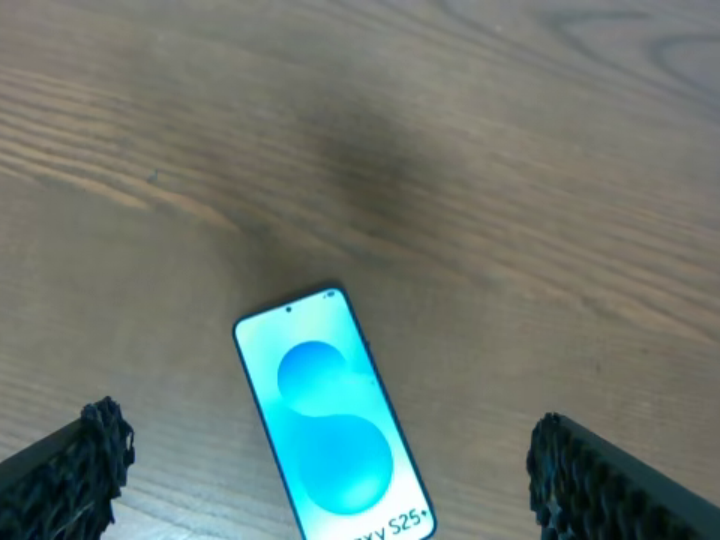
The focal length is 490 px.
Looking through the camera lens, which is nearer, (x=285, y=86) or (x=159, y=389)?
(x=159, y=389)

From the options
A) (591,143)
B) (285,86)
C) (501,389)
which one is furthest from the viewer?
(591,143)

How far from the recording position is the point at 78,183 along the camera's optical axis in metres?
0.309

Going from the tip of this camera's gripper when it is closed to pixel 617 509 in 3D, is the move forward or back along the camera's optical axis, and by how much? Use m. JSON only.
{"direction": "back", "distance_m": 0.023}

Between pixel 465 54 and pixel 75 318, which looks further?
pixel 465 54

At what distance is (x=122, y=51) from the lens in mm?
343

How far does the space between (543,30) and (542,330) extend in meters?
0.255

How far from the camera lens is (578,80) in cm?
40.6

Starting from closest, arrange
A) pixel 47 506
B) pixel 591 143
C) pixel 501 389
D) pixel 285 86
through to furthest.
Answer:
pixel 47 506 < pixel 501 389 < pixel 285 86 < pixel 591 143

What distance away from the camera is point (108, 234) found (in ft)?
0.994

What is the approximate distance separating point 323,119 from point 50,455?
31.5 cm

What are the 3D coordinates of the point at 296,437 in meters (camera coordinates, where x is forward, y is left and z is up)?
(0.281, 0.037, -0.097)

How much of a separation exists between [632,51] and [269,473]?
0.440 meters

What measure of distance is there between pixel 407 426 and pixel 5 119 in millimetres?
335

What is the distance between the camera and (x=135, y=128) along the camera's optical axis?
327mm

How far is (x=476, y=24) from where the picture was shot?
15.96 inches

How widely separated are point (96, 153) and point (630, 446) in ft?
1.317

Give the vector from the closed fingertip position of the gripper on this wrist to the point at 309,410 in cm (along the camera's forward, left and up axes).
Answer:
(19.1, 2.3, -4.9)

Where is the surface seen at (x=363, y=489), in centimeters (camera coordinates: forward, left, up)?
(27.9, -0.2, -12.6)

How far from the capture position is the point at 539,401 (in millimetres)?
322

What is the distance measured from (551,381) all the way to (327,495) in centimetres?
16.2

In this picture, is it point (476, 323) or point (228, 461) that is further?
point (476, 323)

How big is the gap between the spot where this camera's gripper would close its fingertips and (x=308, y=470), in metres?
0.201

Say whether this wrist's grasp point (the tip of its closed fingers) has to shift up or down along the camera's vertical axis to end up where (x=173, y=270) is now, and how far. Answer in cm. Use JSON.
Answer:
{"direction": "up", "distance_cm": 3.3}

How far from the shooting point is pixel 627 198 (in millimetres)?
380

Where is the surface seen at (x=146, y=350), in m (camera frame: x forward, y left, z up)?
(0.287, 0.130, -0.049)

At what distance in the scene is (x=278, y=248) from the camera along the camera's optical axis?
320 millimetres
